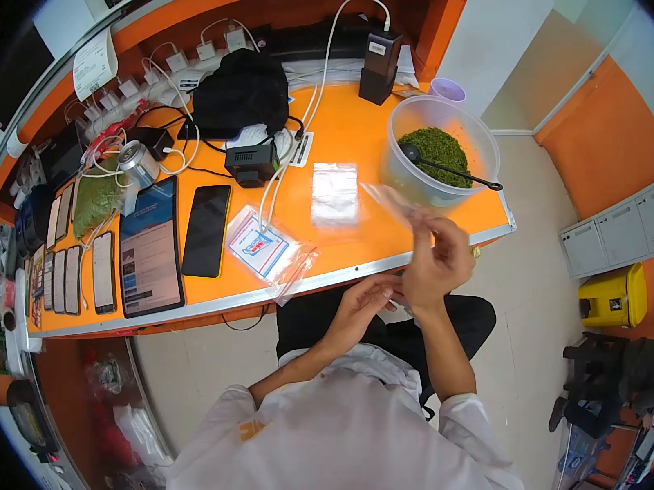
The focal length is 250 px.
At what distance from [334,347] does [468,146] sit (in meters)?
0.385

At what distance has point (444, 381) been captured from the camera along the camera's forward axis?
1.105 feet

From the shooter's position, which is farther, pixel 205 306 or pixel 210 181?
pixel 210 181

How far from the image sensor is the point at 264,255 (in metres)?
0.369

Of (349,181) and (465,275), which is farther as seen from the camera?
(349,181)

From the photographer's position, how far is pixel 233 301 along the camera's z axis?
365mm

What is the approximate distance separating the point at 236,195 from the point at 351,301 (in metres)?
0.257

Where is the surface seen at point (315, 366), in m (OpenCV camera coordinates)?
(-0.019, 0.181, 0.341)

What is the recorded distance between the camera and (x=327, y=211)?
0.392 m

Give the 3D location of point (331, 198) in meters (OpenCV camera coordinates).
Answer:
(0.007, -0.076, 0.399)

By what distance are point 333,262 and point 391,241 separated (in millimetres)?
96

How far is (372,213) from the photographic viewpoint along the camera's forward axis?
1.289 feet

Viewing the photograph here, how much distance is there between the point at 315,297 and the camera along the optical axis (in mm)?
580

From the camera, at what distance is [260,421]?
275 millimetres

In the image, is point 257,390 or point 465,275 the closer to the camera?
point 465,275

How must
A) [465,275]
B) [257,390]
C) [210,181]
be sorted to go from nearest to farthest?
[465,275], [257,390], [210,181]

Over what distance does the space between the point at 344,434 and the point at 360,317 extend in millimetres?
159

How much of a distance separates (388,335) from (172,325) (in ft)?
3.300

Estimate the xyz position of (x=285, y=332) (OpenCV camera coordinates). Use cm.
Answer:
(-10.5, 21.9, 60.0)

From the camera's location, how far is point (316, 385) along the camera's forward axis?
0.394 meters

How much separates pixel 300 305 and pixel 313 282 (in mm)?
245

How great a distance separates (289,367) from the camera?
358mm

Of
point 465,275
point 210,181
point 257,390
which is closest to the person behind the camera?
point 465,275
